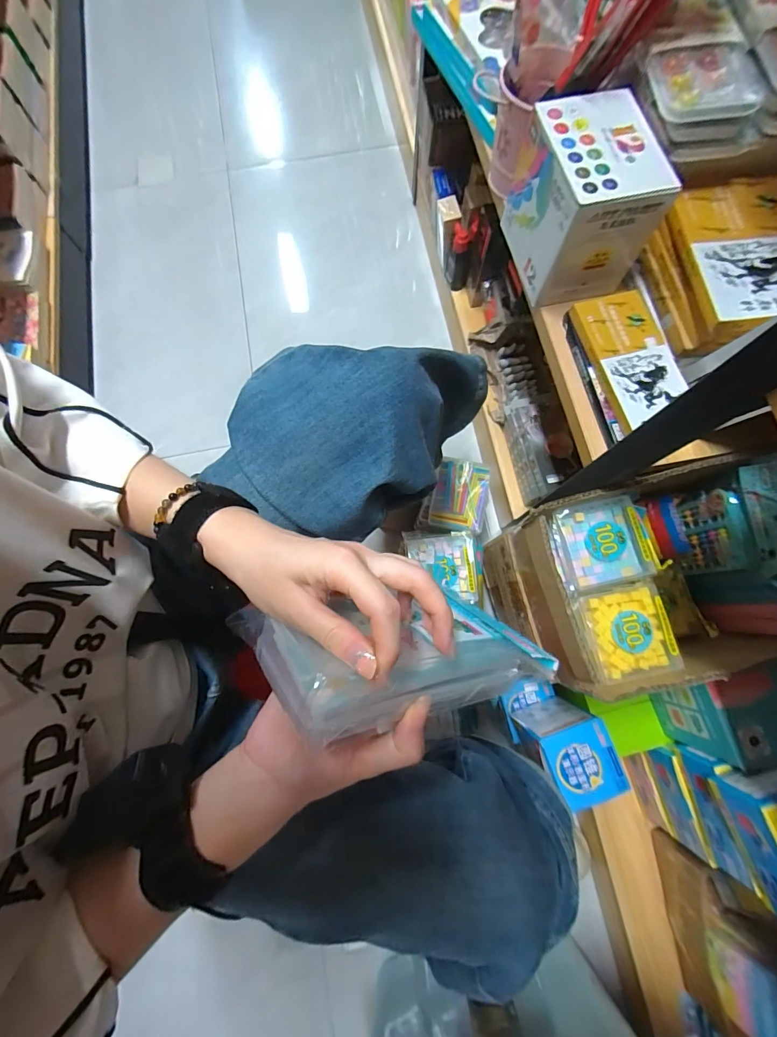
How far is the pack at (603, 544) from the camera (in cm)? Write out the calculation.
Edge pixels: (552, 555), (648, 529)
Actual size ≈ 11.7 cm
Size in pixels = √((648 − 552)² + (555 − 529)²) = 99 px
Focal length ≈ 400 px
Depth = focal length × actual size / size in pixels = 400 × 11.7 / 99 = 47.3 cm
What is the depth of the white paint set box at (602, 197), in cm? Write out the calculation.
Edge pixels: (590, 94), (590, 298)
Actual size ≈ 24.2 cm
Size in pixels = 298 − 94 = 204 px
Depth = focal length × actual size / size in pixels = 400 × 24.2 / 204 = 47.5 cm
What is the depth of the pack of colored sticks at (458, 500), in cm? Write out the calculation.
Edge pixels: (465, 460), (452, 530)
Actual size ≈ 11.6 cm
Size in pixels = √((465 − 452)² + (530 − 460)²) = 71 px
Depth = focal length × actual size / size in pixels = 400 × 11.6 / 71 = 65.4 cm
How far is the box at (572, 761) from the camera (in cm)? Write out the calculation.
Edge pixels: (549, 697), (599, 805)
Actual size ≈ 16.0 cm
Size in pixels = √((599 − 549)² + (805 − 697)²) = 119 px
Depth = focal length × actual size / size in pixels = 400 × 16.0 / 119 = 53.8 cm
